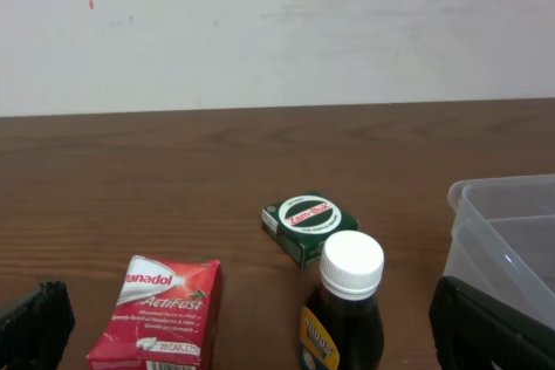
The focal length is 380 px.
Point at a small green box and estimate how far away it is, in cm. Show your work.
Pixel: (305, 218)
Endpoints: (282, 246), (329, 200)
Size in the image = √((329 - 282)² + (246 - 200)²) = 66 px
True size ≈ 6.3 cm
Distance from the camera = focal length · true size / size in the image = 380 · 6.3 / 66 = 36.3 cm
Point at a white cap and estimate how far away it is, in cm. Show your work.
Pixel: (351, 262)
Endpoints: (352, 231), (352, 300)
Size in the image = 300 - 231 = 69 px
True size ≈ 3.4 cm
Distance from the camera = focal length · true size / size in the image = 380 · 3.4 / 69 = 18.7 cm
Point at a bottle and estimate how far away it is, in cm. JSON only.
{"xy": [341, 335], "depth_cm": 19.8}
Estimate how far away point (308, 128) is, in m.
0.555
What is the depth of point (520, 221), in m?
0.279
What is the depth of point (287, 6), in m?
0.548
